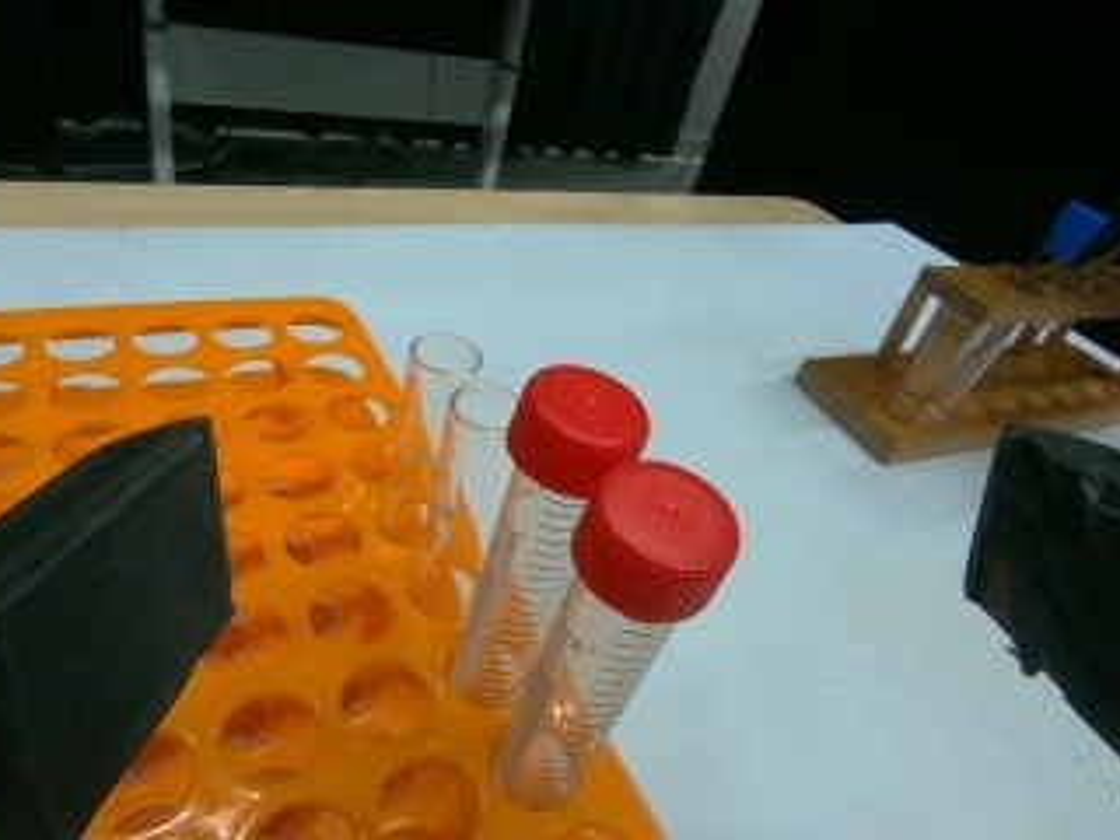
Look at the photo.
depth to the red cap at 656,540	9.5 cm
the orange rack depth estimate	14.2 cm
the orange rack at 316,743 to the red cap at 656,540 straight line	8.6 cm
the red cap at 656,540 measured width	1.8 cm
